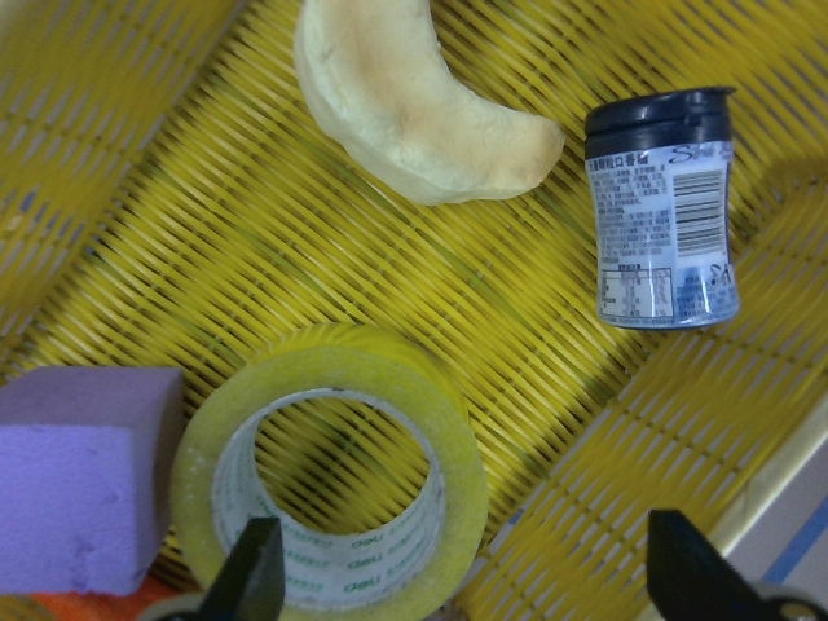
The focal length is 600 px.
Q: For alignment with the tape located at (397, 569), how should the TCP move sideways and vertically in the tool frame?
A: left: 20 mm; down: 48 mm
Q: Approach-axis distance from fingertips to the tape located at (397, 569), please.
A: approximately 66 mm
